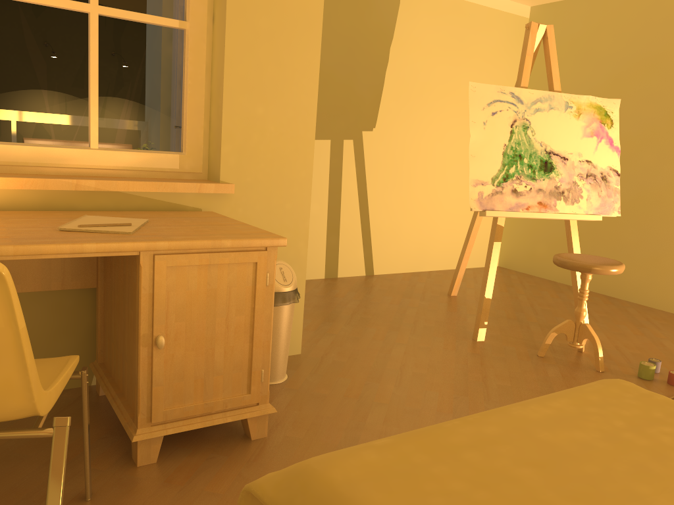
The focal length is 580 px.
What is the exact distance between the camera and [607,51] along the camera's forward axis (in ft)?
15.3

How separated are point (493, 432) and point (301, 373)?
1460 millimetres

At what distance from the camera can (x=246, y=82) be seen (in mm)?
2491

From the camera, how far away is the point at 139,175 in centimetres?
247

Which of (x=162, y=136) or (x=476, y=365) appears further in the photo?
(x=476, y=365)

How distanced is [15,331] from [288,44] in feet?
5.98

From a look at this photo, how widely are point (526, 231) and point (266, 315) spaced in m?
3.98

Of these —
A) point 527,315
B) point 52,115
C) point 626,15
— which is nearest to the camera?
point 52,115

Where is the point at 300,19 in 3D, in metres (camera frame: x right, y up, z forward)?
(-0.16, 1.03, 2.57)

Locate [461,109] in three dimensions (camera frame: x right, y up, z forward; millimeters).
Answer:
(1079, 1239, 5051)

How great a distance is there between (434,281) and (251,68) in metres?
2.78

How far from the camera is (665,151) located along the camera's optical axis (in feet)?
14.2

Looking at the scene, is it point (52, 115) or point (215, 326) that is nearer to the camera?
point (215, 326)

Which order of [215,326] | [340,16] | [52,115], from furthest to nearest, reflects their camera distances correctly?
[340,16] → [52,115] → [215,326]

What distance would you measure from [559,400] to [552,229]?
3933mm

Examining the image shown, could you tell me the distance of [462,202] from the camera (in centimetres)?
527

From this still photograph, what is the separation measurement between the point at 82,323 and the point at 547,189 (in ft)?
8.41

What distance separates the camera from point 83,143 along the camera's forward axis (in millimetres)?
2330

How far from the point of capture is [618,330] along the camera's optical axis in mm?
3755

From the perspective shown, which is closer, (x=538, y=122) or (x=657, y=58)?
(x=538, y=122)

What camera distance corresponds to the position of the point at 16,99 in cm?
218

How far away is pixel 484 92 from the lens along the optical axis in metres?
3.28

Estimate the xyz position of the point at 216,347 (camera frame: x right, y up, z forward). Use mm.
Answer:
(-391, -308, 1891)
